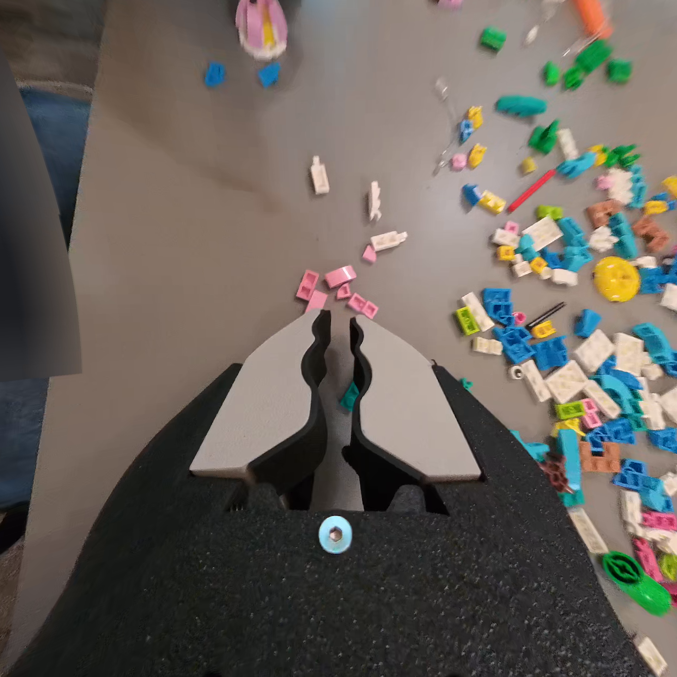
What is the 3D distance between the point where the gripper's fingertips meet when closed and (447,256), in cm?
8.7

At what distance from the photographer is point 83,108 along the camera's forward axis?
275mm

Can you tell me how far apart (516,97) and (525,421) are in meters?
0.220

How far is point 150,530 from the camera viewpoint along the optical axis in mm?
53

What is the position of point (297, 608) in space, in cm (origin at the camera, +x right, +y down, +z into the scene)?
(-0.6, 3.9, 4.1)

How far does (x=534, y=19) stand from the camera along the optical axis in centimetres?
22.4

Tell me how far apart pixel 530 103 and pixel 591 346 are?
0.171 meters

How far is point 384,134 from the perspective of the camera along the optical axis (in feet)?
0.613

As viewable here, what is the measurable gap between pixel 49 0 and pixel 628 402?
1799 millimetres

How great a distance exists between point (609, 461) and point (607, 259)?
5.02 inches

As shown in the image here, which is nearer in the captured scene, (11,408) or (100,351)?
(100,351)

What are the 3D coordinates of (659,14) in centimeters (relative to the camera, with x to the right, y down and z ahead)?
(27.7, -28.0, 24.6)

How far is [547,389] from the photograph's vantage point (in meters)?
0.167

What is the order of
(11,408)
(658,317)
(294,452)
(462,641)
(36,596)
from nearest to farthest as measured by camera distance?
1. (462,641)
2. (294,452)
3. (36,596)
4. (658,317)
5. (11,408)

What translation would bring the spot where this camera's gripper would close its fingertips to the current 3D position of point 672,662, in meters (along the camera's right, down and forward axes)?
(0.180, 0.185, 0.010)

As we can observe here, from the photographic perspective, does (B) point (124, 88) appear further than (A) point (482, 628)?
Yes

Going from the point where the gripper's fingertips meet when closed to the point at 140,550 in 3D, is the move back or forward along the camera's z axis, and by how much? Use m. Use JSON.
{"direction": "back", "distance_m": 0.093}

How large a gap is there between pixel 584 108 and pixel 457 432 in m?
0.290

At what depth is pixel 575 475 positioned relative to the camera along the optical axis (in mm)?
156

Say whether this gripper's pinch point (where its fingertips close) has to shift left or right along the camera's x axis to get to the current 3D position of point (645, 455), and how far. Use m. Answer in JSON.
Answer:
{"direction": "right", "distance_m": 0.186}

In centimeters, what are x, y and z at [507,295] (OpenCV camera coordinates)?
(10.3, -2.6, 17.3)

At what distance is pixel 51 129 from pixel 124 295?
252mm

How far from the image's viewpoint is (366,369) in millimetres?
93

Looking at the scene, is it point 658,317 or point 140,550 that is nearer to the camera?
point 140,550

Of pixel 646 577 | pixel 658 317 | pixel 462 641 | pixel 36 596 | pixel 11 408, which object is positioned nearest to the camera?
pixel 462 641

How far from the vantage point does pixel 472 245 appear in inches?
7.15

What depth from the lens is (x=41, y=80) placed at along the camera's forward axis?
895mm
